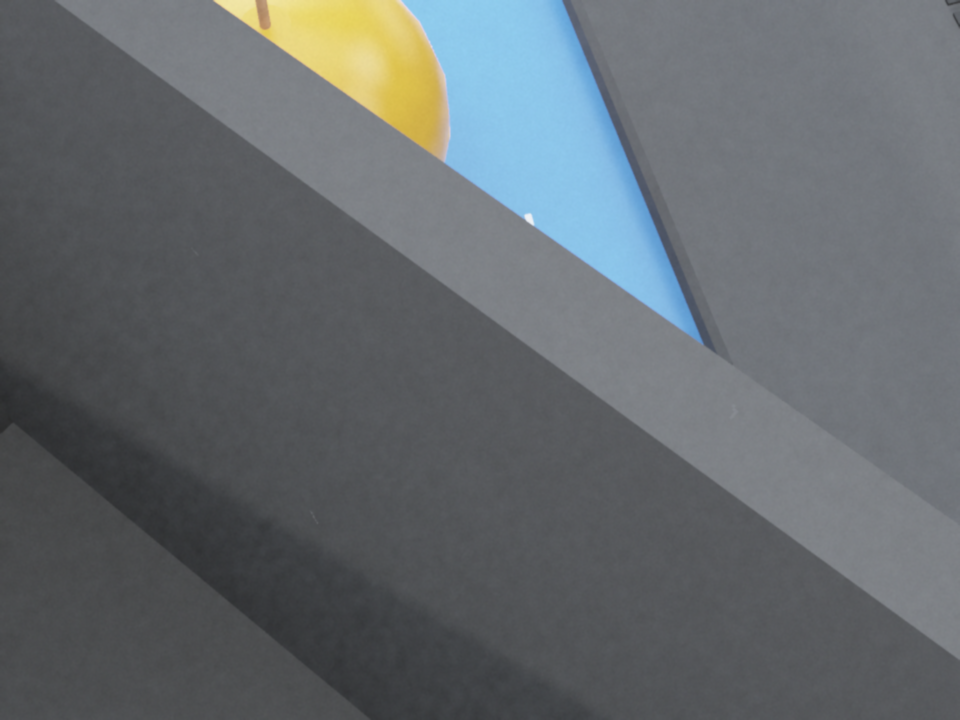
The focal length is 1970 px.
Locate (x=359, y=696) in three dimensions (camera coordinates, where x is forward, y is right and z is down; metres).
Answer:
(0.410, -0.025, 0.070)

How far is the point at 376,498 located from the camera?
0.297 metres

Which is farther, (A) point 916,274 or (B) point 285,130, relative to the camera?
(A) point 916,274

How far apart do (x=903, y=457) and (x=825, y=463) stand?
236 millimetres

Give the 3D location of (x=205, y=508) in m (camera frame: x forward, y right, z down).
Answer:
(0.381, -0.053, 0.029)

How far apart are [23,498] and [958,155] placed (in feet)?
0.769

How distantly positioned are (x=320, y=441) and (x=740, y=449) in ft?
0.331

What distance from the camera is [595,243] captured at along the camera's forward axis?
477 mm

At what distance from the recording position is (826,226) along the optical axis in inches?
18.29

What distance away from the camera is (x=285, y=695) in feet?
1.384

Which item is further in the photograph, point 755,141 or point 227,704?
point 755,141

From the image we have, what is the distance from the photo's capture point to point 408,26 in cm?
43.6

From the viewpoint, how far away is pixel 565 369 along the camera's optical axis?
0.699 ft

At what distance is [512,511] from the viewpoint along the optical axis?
0.258 m

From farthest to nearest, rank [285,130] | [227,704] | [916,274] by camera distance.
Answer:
[916,274] → [227,704] → [285,130]

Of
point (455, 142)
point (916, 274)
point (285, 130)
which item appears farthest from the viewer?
point (455, 142)

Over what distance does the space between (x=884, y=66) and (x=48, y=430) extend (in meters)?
0.220

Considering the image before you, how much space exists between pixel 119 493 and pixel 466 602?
0.146 meters

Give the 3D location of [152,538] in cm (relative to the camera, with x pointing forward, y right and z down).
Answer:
(43.9, -7.3, 4.0)

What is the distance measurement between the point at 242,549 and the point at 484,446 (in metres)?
0.147

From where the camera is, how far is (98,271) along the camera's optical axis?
311 mm

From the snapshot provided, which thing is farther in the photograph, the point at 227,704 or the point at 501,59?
the point at 501,59

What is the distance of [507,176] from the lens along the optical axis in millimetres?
486
